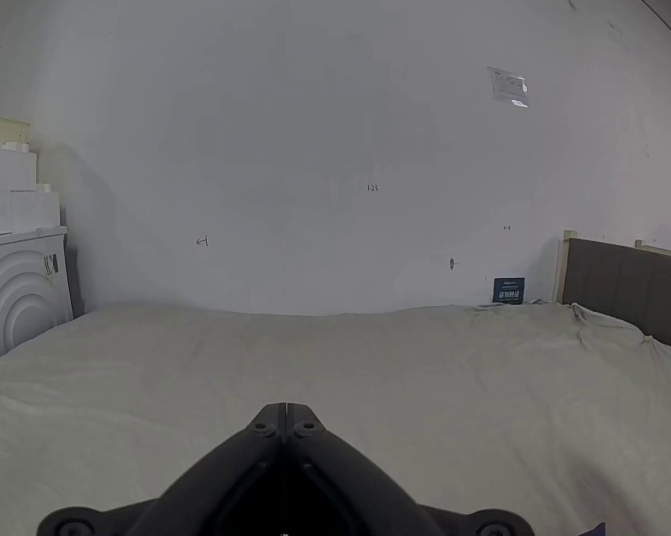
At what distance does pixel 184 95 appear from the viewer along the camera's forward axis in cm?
98.4

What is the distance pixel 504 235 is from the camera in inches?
47.80

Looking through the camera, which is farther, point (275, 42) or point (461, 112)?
point (461, 112)

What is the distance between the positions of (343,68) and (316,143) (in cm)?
33.4

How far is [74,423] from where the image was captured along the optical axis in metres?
0.350

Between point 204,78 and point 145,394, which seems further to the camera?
point 204,78

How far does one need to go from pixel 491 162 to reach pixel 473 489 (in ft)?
3.938

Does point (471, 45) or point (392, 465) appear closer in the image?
point (392, 465)

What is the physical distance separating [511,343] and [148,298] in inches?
51.96

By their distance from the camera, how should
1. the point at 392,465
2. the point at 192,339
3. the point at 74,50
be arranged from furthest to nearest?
the point at 74,50 > the point at 192,339 > the point at 392,465

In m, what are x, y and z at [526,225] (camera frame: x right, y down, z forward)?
(0.864, -0.187, 1.220)

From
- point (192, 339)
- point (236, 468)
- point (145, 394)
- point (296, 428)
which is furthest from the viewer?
point (192, 339)

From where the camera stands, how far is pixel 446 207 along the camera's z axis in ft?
3.825

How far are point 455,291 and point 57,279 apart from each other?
1.609 metres

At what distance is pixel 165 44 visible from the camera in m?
0.928

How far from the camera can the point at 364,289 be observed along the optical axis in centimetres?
118.0

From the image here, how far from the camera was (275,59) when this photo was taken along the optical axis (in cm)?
100.1

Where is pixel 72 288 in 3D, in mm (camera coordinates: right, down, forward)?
(-1188, 92, 1048)

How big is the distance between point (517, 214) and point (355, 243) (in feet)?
2.447

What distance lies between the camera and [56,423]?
0.332 m

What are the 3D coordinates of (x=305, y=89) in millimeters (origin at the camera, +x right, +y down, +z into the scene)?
(-92, -677, 1036)

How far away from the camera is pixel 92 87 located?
91.1 centimetres

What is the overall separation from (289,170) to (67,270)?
3.631 feet
